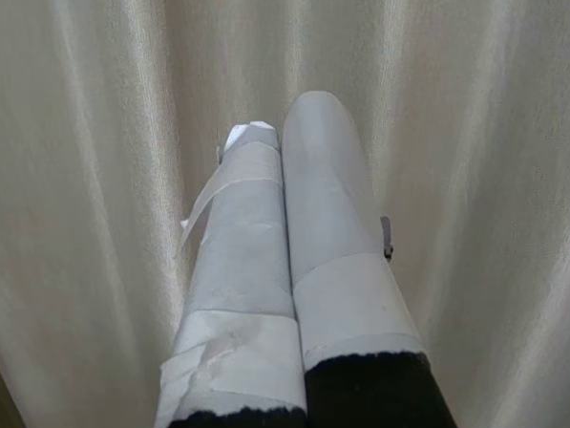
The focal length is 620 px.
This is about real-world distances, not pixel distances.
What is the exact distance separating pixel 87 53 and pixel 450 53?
315 mm

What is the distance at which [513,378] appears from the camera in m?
0.670

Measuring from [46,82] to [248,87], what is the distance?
0.605 ft

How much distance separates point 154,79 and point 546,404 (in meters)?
0.547

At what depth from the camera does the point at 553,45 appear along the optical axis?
48.6 cm

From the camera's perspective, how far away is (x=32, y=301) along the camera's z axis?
0.653m

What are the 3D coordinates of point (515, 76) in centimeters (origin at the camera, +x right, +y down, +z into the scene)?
(18.9, -11.4, 52.0)

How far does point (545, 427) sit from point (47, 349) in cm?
57.6

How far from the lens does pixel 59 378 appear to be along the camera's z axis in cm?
74.6

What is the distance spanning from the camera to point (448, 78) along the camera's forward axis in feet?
1.798

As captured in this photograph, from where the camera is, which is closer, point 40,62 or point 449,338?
point 40,62

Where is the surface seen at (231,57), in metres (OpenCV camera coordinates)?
(-0.047, -0.135, 0.523)

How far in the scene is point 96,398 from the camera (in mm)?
799

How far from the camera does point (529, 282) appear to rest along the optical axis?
594 mm

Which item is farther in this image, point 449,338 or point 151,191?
point 449,338

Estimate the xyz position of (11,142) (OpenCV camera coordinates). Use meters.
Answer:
(-0.251, -0.065, 0.540)

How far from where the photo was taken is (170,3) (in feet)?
1.441

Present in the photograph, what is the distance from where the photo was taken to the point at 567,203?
53.1 centimetres

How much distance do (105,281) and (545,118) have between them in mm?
470

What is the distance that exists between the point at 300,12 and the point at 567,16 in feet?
0.670
